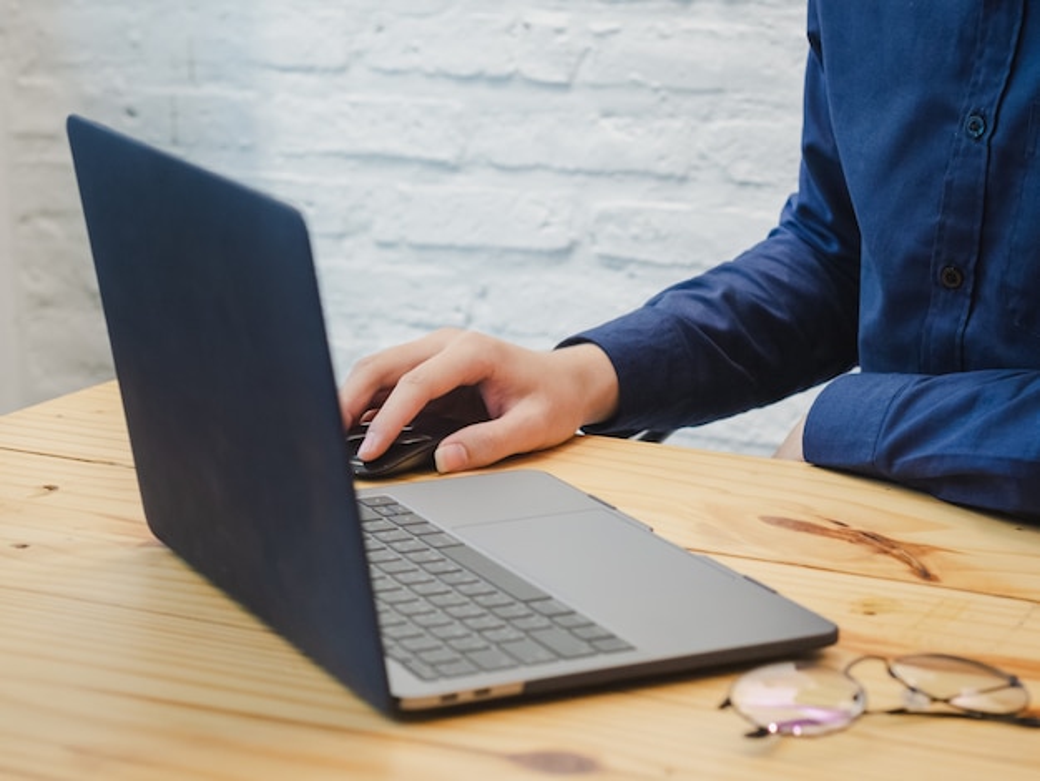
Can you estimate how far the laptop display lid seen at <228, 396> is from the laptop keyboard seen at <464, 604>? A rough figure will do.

146 mm

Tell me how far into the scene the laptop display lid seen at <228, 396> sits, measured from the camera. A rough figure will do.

1002 mm

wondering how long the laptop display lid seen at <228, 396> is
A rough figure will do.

278 mm

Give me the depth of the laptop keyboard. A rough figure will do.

1049 mm

